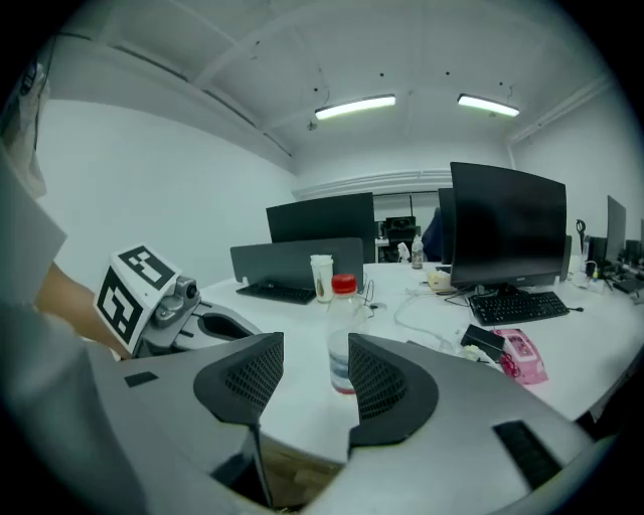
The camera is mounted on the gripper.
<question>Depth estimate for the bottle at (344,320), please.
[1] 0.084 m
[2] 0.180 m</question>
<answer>[2] 0.180 m</answer>
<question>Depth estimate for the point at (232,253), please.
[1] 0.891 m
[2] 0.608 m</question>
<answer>[1] 0.891 m</answer>
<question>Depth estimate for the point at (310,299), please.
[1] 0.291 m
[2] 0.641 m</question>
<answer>[2] 0.641 m</answer>
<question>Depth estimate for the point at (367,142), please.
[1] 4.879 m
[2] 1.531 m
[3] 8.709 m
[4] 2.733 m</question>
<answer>[4] 2.733 m</answer>
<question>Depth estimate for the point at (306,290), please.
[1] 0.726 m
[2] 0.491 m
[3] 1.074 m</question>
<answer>[1] 0.726 m</answer>
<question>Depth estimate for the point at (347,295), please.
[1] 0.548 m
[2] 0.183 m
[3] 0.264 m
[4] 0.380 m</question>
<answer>[2] 0.183 m</answer>
